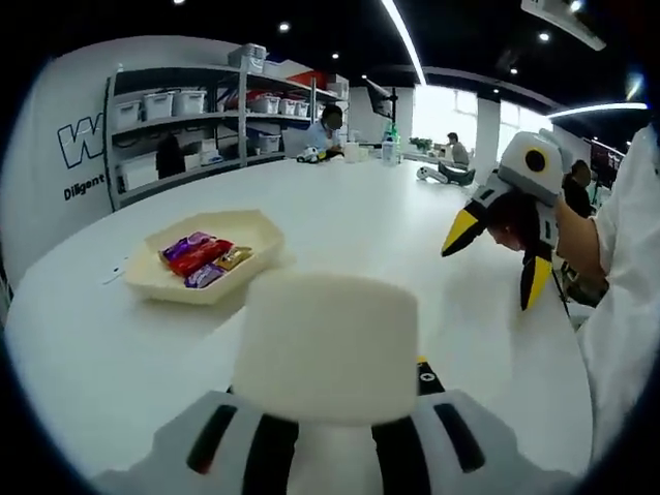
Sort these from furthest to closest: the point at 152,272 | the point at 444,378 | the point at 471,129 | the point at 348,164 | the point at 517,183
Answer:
the point at 471,129 → the point at 348,164 → the point at 152,272 → the point at 517,183 → the point at 444,378

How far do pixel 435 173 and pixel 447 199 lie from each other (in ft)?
0.989

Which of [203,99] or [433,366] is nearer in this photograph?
[433,366]

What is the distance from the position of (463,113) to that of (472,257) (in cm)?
570.3

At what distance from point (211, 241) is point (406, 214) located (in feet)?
1.120

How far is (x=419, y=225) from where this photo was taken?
35.7cm

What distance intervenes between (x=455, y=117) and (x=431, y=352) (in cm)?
579.9

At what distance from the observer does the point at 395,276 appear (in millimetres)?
227

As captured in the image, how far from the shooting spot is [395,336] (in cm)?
6.4

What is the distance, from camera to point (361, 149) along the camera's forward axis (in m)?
1.145

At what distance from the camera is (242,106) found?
1.870 meters

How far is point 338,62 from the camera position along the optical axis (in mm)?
3512

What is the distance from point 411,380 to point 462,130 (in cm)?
580.4

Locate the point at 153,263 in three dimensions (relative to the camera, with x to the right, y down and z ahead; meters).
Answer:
(-0.230, 0.020, 0.216)

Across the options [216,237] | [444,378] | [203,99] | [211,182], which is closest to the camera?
[444,378]

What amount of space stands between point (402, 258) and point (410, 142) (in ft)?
12.980

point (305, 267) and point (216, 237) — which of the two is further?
point (216, 237)

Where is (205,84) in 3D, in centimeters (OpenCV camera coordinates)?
(-150.4, -194.7, 173.2)

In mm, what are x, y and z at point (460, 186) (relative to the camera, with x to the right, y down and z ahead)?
(532, -250, 751)

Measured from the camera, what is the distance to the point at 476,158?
13.529ft

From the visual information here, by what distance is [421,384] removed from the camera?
0.231ft

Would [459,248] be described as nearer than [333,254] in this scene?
Yes

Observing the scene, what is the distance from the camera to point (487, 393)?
9.7 cm
